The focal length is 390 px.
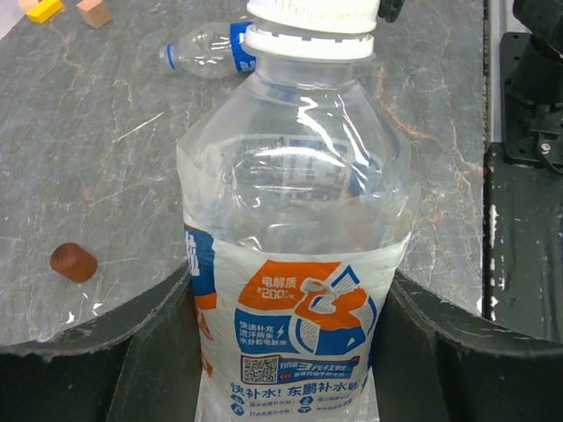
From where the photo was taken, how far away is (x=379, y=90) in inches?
17.79

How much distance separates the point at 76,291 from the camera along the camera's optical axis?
1.210ft

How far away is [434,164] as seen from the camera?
389mm

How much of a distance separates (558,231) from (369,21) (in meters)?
0.34

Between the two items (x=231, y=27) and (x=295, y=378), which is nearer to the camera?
(x=295, y=378)

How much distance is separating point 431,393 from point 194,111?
45.0cm

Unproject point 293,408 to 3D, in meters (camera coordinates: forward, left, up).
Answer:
(0.121, -0.004, -0.062)

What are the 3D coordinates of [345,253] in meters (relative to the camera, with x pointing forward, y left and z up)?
(0.090, -0.015, -0.010)

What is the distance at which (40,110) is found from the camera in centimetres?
51.1

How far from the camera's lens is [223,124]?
0.09 metres

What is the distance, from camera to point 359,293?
0.10 metres

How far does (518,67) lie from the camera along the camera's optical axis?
1.280ft

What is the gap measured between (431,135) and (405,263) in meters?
0.15

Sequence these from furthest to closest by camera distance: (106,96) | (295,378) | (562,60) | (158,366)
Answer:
(106,96)
(562,60)
(295,378)
(158,366)

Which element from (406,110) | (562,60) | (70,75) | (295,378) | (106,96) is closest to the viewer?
(295,378)

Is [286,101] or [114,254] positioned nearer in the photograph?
[286,101]

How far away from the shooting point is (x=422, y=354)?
0.08m

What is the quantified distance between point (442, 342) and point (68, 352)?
61 millimetres

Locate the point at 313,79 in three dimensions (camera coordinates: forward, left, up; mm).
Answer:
(85, -7, 29)

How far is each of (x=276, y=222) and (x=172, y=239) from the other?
0.32 metres

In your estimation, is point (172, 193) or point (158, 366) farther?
point (172, 193)

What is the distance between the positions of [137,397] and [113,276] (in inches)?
13.01

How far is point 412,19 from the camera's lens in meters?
0.51
